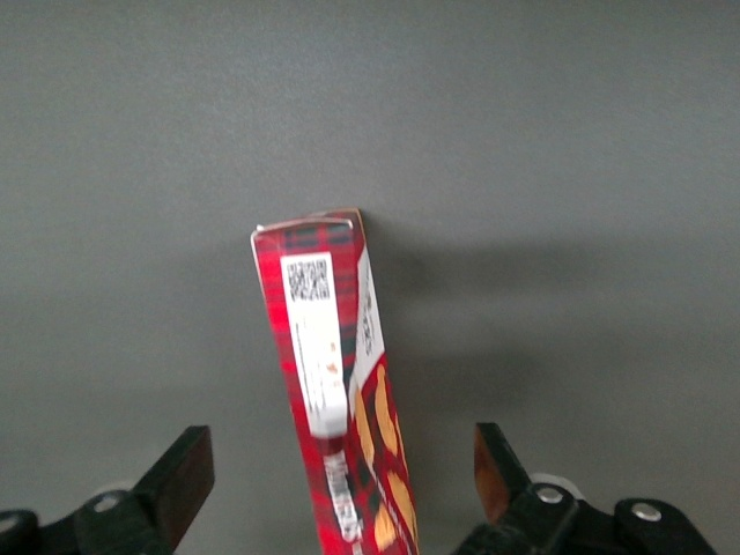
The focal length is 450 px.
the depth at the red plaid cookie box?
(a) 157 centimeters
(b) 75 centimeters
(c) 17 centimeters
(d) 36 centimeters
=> c
